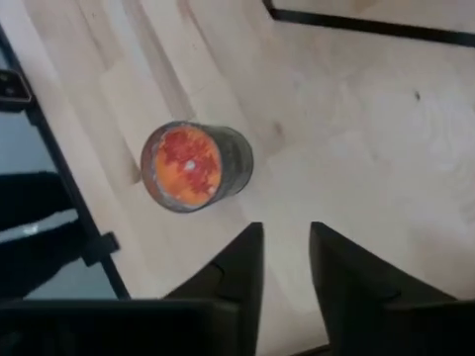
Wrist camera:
**Question:** How wide is the orange jar candle, for grasping purposes, in cm?
**Answer:** 7.0 cm

**Question:** So how far away from us is the orange jar candle in this picture, in cm?
**Answer:** 26.5 cm

**Question:** What would a ruler say the orange jar candle is, lengthwise, in cm?
**Answer:** 10.4 cm

